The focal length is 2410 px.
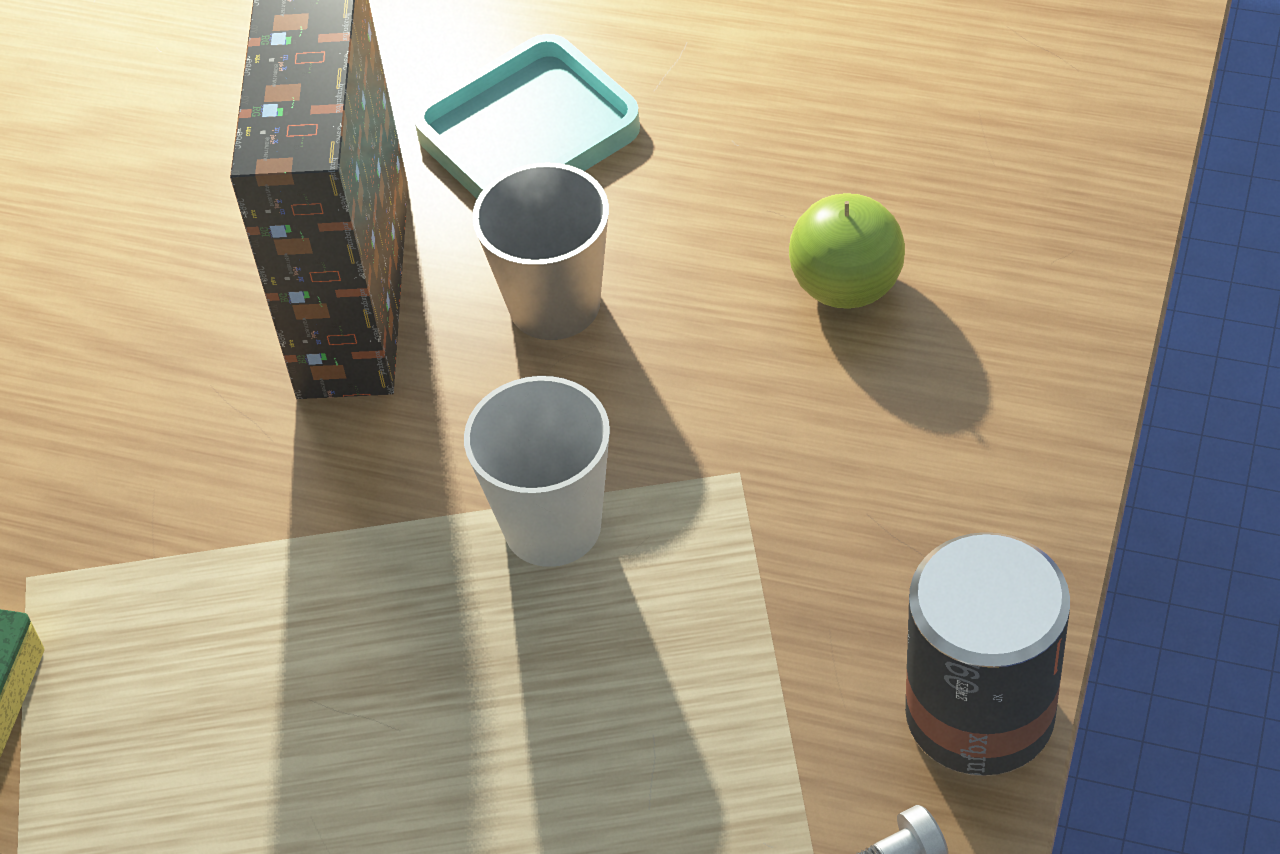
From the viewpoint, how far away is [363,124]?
129.3 centimetres

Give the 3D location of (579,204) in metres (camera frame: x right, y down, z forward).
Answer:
(-0.034, -0.125, 1.354)

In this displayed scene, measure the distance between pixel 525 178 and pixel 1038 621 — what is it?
1.358 ft

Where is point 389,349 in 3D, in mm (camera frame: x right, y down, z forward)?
(-140, -43, 1345)

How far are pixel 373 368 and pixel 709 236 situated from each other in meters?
0.22

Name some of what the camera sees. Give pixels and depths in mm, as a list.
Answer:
- box (323, 192): 1221 mm
- tray (527, 114): 1475 mm

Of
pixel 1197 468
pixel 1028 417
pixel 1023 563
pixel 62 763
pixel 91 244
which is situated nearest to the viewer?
pixel 1023 563

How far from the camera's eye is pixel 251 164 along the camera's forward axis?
121.5 cm

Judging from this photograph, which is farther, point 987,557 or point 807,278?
point 807,278

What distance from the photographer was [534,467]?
128.9 centimetres

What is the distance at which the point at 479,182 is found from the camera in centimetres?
142.6

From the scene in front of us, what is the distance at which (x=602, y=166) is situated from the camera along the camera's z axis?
1449 millimetres

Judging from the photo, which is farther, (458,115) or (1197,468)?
(1197,468)

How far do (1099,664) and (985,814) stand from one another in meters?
0.83

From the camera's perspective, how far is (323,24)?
4.178 ft

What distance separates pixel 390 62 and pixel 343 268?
0.29 metres

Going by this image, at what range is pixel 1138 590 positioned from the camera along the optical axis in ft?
6.60

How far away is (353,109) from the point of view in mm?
1262
